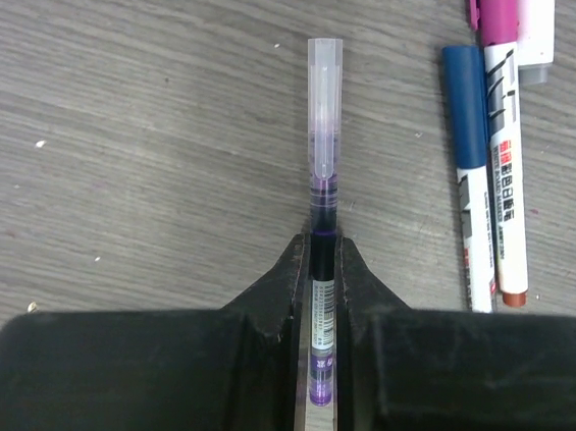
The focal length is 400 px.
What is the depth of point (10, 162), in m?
0.14
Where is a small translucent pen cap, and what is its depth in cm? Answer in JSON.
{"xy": [325, 51], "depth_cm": 11.9}
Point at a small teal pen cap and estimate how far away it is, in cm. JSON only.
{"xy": [463, 61], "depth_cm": 12.8}
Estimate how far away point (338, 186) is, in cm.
14.8
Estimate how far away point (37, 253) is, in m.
0.15
